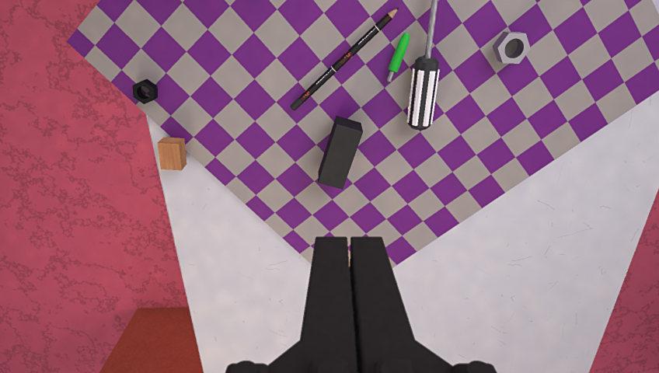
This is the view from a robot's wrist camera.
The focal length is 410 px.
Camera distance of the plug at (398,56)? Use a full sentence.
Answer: Judging by eye, the plug at (398,56) is 36.9 centimeters from the camera.
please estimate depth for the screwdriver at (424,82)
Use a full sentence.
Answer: The camera sees the screwdriver at (424,82) at a depth of 36.7 centimeters.
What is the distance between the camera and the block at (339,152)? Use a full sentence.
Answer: The camera is separated from the block at (339,152) by 38.9 centimeters.
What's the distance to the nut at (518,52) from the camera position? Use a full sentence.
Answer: Measured from the camera, the nut at (518,52) is 36.9 centimeters away.
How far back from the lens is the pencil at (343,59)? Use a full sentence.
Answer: Measured from the camera, the pencil at (343,59) is 37.2 centimeters away.
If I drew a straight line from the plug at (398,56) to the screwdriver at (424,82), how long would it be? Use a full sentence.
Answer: The real-world distance between the plug at (398,56) and the screwdriver at (424,82) is approximately 3.4 centimeters.
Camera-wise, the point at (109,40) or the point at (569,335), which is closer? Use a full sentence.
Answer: Comparing the point at (109,40) and the point at (569,335), the smaller distance from the camera belongs to the point at (109,40).
